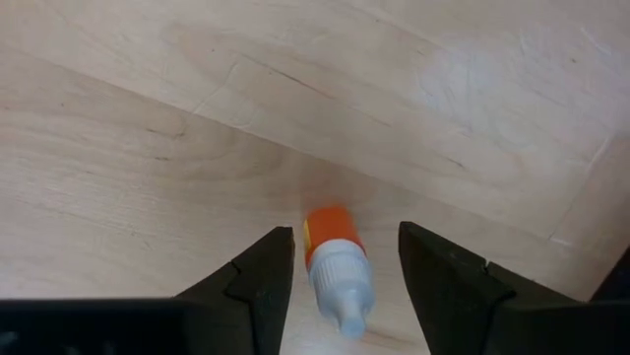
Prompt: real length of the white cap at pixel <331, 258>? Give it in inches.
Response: 1.0 inches

